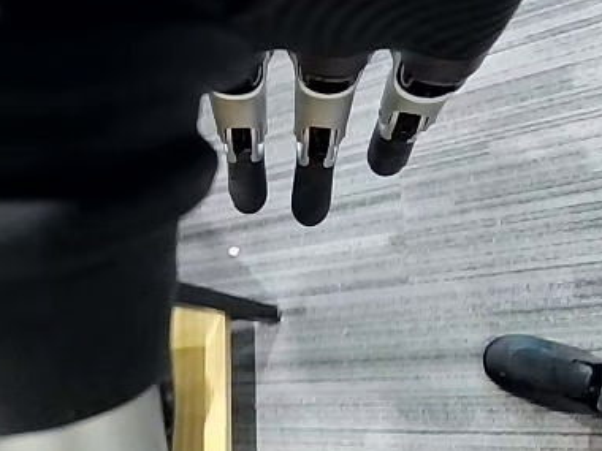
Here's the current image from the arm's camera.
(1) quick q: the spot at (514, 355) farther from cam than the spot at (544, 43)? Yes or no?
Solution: no
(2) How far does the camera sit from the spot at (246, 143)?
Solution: 134 millimeters
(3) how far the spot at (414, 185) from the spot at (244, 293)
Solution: 291 millimeters
